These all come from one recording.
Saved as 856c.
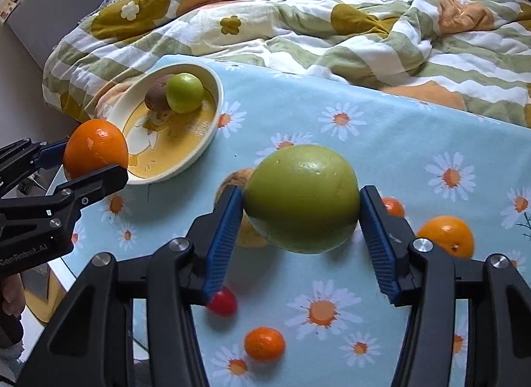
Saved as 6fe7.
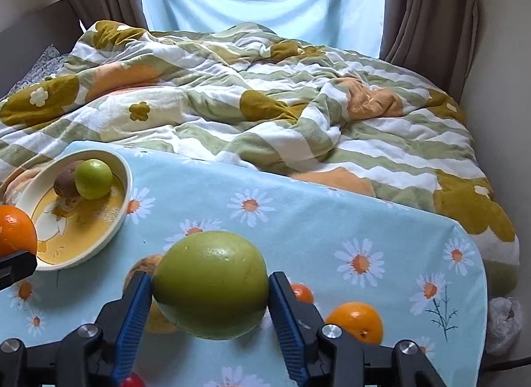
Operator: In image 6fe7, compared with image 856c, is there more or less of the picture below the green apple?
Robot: Less
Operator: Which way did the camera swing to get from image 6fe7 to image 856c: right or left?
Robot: Left
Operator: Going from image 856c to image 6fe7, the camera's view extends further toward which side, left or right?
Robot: Right
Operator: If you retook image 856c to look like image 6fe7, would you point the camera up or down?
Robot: Up
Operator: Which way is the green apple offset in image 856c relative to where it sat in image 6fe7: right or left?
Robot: Right
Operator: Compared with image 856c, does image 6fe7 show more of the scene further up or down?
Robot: Up
